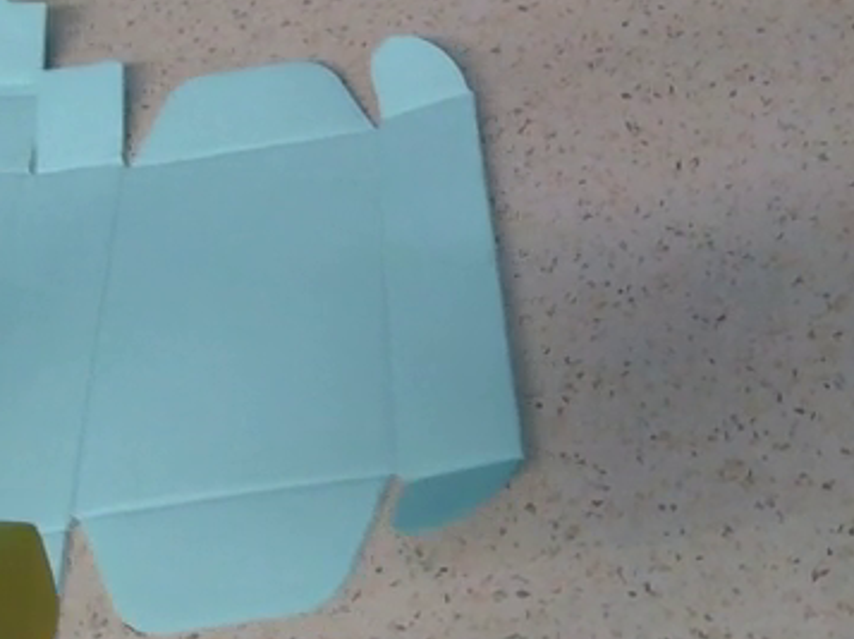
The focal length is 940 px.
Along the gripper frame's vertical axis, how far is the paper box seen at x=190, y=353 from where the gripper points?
109 millimetres down.
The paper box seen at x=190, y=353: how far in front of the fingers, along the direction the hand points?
197 millimetres.
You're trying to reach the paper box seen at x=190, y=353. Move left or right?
Left.
